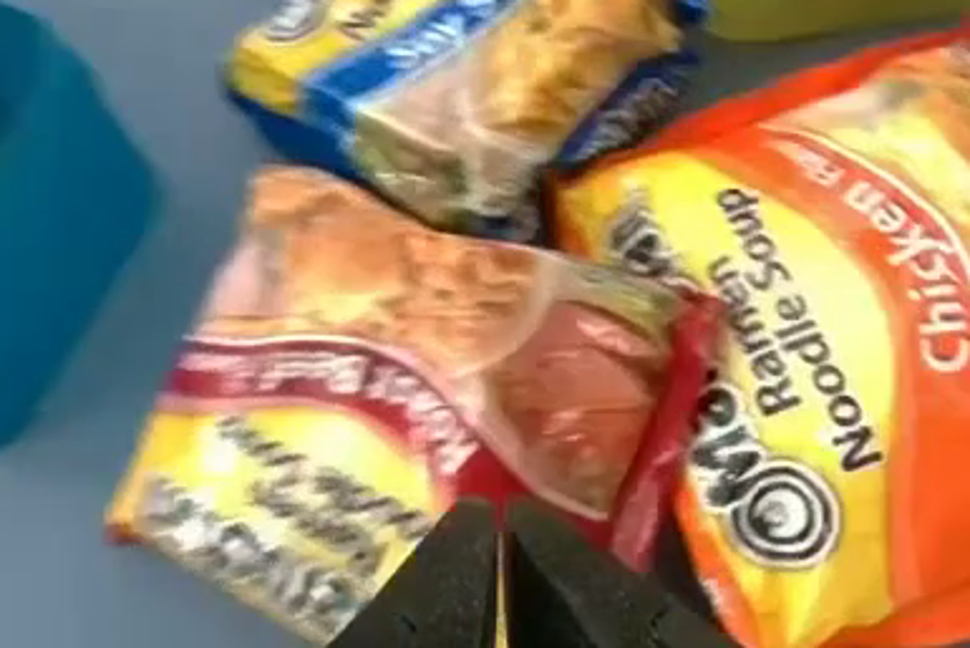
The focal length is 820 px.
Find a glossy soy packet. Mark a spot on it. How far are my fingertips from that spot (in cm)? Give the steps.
Where the fingertips would meet: pixel (498, 531), depth ≈ 11.0 cm
Glossy soy packet: pixel (474, 61), depth ≈ 20.6 cm
Ahead = object depth − fingertip depth = 20.6 − 11.0 = 9.6 cm
Right of the fingertips ≈ 0.3 cm
Down from the fingertips ≈ -10.1 cm
Distance = √(ahead² + right² + down²) = √(9.6² + 0.3² + (-10.1)²) = 13.9 cm
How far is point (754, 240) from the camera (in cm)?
17.8
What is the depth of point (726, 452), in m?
0.171
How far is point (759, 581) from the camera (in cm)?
16.7
